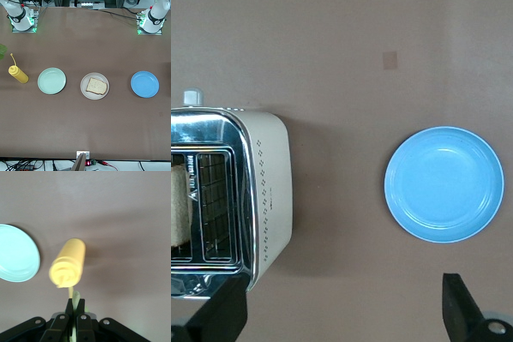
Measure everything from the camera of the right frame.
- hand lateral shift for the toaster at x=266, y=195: 0.127 m to the left.
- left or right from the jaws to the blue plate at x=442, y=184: Right.
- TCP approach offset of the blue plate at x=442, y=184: 0.405 m.
